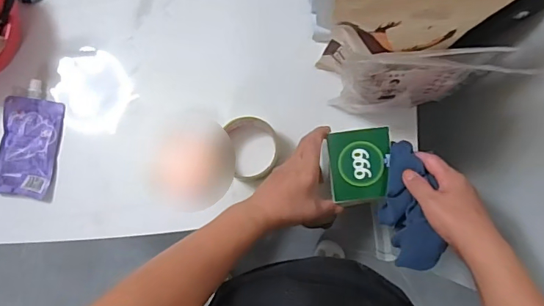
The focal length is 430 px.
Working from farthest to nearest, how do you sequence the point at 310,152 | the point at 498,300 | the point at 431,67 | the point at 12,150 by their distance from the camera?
the point at 12,150
the point at 310,152
the point at 431,67
the point at 498,300

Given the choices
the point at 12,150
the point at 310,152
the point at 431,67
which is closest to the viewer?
the point at 431,67

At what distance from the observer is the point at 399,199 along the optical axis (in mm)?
511

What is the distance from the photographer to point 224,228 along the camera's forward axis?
0.423m

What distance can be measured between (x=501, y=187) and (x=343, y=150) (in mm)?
215

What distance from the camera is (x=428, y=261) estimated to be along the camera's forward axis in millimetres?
502

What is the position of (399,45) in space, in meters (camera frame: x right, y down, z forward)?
(0.129, -0.109, 0.464)

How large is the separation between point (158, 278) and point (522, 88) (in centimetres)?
46.7

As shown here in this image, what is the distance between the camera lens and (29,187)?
1.937 feet

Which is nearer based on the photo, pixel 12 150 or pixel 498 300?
pixel 498 300

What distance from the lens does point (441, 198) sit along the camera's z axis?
45.9 centimetres

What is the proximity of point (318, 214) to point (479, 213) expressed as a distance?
0.535 feet

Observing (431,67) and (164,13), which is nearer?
(431,67)

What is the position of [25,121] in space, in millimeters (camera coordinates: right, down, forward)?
(-368, -47, 608)

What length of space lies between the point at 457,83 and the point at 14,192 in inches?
23.83

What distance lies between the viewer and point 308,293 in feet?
1.343

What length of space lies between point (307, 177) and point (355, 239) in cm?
89.2

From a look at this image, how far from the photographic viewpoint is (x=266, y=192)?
479mm

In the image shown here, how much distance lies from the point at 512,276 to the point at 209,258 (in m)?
0.276

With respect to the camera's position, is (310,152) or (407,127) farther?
(407,127)

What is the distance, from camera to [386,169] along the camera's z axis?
528 mm

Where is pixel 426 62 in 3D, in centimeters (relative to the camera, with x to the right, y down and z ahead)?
(15.7, -9.2, 46.6)

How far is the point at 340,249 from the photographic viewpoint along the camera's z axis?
1.313 metres
